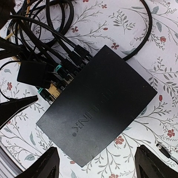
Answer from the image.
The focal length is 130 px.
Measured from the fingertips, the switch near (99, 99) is 8 cm away.
